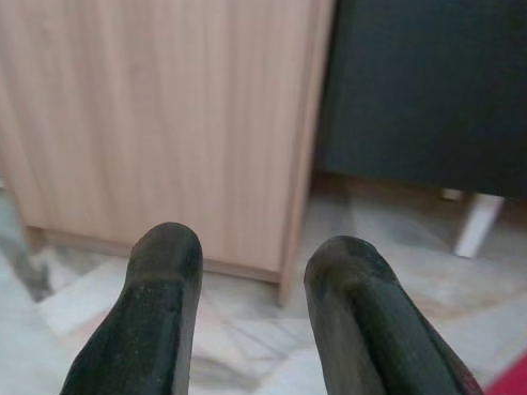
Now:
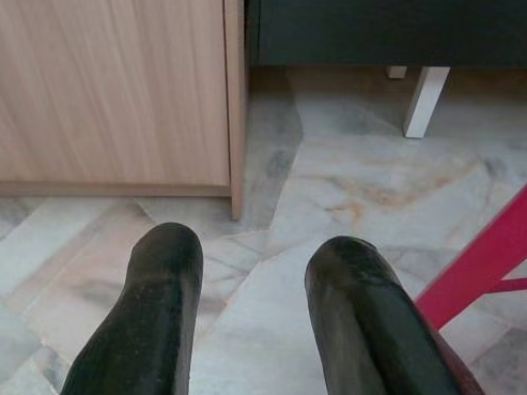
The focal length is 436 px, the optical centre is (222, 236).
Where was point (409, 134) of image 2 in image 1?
[459, 252]
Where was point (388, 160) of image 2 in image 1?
[436, 273]
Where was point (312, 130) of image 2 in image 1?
[365, 234]
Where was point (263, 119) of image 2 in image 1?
[319, 218]
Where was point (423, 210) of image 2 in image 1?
[467, 327]
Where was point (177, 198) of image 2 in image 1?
[230, 276]
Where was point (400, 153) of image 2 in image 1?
[448, 269]
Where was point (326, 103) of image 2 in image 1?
[381, 212]
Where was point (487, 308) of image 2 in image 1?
out of view
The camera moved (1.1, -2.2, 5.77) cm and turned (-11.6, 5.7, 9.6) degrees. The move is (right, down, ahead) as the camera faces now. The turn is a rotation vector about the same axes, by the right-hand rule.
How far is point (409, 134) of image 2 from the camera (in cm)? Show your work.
Same point in image 1: (459, 252)
Lens distortion: small
Without the rotation = (459, 252) rotated by (11.6, -5.7, -9.6) degrees = (402, 129)
Disparity in x = 402 - 409 = -7 px, too small to triangulate
Depth by eye ~ 92.6 cm
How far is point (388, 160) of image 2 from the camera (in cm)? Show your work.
Same point in image 1: (436, 273)
Lens distortion: small
Without the rotation = (436, 273) rotated by (11.6, -5.7, -9.6) degrees = (382, 153)
Disparity in y = 153 - 160 = -7 px, too small to triangulate
Depth by eye ~ 89.5 cm
